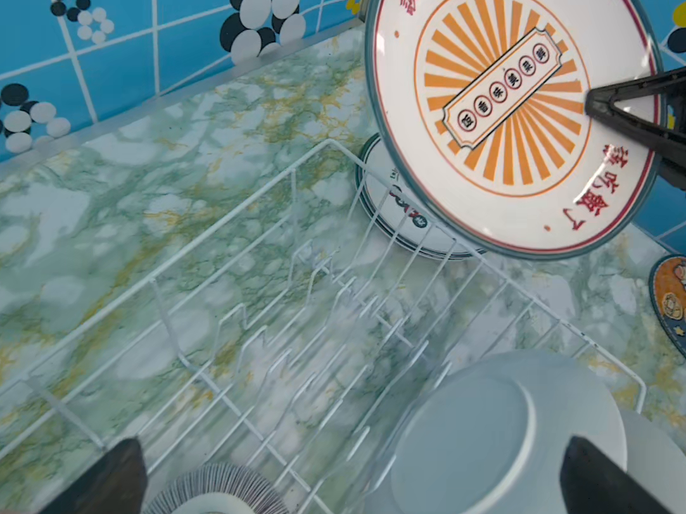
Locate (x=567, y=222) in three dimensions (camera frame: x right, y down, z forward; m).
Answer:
(0.137, -0.020, 0.256)

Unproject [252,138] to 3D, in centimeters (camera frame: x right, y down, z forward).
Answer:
(-11.4, -14.4, 53.6)

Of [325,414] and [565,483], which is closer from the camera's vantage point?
[565,483]

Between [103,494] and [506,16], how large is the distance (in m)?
0.291

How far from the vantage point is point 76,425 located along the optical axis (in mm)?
351

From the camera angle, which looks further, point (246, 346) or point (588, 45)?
point (246, 346)

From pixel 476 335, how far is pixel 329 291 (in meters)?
0.163

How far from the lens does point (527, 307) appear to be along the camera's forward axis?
18.99 inches

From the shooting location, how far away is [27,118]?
0.465 metres

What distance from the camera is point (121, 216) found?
0.448 m

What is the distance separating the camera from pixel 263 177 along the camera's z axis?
1.671 feet

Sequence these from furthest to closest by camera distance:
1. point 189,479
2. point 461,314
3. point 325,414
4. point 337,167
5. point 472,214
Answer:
1. point 337,167
2. point 461,314
3. point 325,414
4. point 189,479
5. point 472,214

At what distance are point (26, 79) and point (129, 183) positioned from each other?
14.0 cm

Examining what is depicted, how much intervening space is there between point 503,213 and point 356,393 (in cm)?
22.7

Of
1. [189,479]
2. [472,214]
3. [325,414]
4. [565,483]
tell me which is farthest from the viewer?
[325,414]

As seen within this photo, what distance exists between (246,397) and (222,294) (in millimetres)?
98

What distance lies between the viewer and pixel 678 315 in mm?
527

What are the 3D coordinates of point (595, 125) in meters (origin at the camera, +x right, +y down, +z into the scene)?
(0.164, -0.080, 0.266)

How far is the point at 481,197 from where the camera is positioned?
0.253m

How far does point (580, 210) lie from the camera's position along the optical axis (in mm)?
259

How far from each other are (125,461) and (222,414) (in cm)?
30.3

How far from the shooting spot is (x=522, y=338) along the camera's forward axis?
1.553 ft
